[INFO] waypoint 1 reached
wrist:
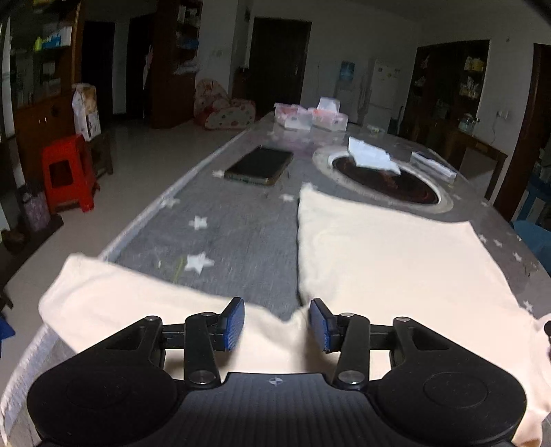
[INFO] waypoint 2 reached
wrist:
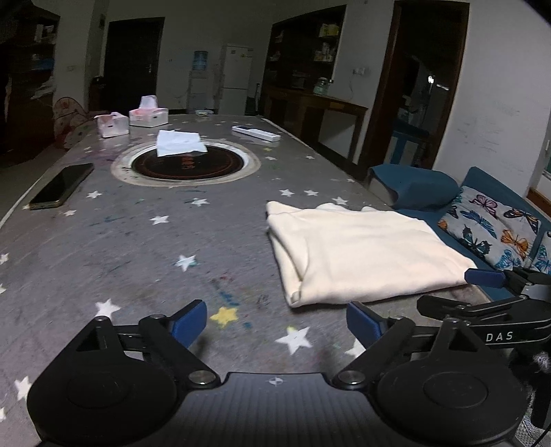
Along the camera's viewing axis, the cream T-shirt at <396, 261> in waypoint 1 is 0.250 m out.
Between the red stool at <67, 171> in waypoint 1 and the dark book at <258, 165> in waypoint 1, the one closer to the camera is the dark book.
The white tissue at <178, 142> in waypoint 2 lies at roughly 0.565 m from the camera.
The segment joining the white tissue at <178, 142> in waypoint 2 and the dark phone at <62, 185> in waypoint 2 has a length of 0.313 m.
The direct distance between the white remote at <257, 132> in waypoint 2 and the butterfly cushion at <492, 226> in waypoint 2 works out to 1.314 m.
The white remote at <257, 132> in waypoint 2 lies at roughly 0.699 m from the camera.
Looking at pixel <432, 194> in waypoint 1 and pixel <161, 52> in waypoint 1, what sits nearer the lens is pixel <432, 194> in waypoint 1.
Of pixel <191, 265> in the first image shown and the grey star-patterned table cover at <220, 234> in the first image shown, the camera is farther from the grey star-patterned table cover at <220, 234> in the first image shown.
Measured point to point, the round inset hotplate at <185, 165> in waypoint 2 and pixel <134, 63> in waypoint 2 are 4.685 m apart.
